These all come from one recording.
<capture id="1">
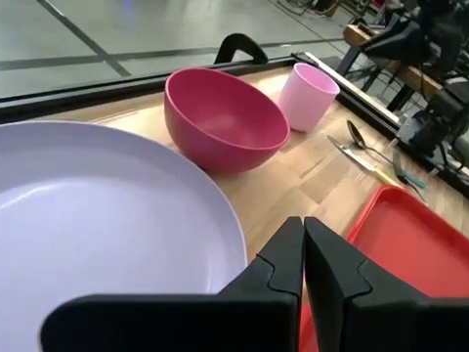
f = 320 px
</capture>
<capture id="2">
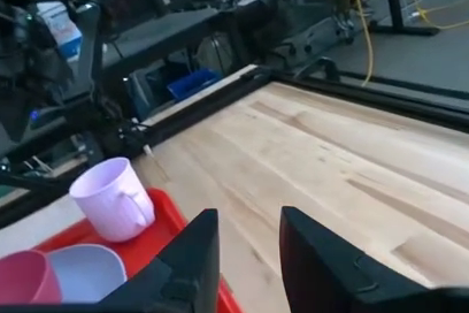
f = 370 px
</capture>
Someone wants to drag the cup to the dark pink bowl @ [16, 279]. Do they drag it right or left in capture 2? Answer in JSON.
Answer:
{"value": "left"}
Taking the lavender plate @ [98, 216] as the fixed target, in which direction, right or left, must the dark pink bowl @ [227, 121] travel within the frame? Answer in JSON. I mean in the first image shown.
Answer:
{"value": "left"}
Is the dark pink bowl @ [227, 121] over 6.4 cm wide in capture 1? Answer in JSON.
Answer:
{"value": true}
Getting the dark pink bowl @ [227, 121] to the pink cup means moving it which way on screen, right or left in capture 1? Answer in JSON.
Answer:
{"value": "right"}
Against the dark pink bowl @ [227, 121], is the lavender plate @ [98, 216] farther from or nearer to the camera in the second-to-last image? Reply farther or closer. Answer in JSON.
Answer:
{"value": "closer"}
